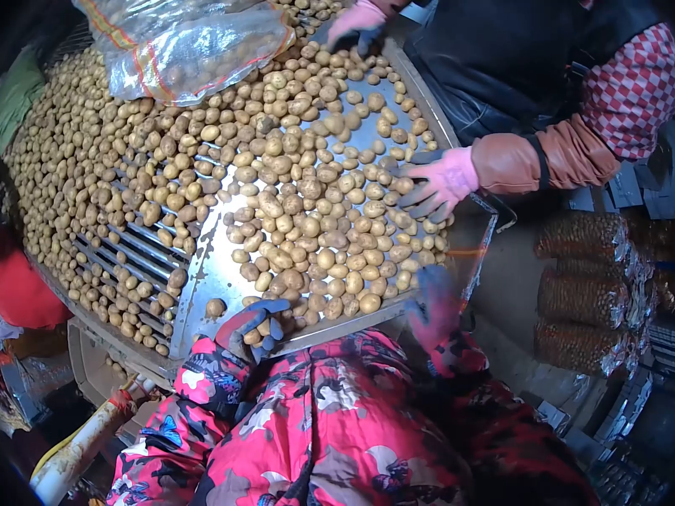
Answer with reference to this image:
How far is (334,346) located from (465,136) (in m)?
0.50

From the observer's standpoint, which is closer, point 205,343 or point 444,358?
point 205,343

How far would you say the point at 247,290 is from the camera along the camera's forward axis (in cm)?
46.4

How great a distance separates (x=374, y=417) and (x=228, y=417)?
243 mm

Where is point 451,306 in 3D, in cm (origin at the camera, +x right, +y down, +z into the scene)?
(19.6, 9.2, 40.9)

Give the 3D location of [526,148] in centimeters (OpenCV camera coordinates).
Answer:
(28.8, -16.2, 29.6)

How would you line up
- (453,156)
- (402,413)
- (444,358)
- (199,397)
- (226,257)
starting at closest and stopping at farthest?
(402,413), (199,397), (444,358), (453,156), (226,257)

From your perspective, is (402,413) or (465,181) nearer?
(402,413)

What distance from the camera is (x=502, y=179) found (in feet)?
1.10

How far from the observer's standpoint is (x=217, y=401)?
29.2cm

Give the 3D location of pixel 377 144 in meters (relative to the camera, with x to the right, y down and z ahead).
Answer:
(0.075, -0.207, 0.461)

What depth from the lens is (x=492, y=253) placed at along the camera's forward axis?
1140 mm

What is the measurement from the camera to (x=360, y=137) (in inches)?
18.92

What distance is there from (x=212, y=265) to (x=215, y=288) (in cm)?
4.3

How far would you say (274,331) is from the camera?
35.8 cm

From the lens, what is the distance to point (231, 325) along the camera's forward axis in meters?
0.34

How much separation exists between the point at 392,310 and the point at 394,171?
0.25 meters

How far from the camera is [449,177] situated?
1.323ft

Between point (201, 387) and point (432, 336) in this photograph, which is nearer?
point (201, 387)

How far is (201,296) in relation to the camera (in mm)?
450

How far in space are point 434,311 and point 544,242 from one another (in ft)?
4.45

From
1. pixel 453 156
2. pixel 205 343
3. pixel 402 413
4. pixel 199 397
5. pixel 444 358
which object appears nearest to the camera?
pixel 402 413

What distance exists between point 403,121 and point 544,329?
162.7cm
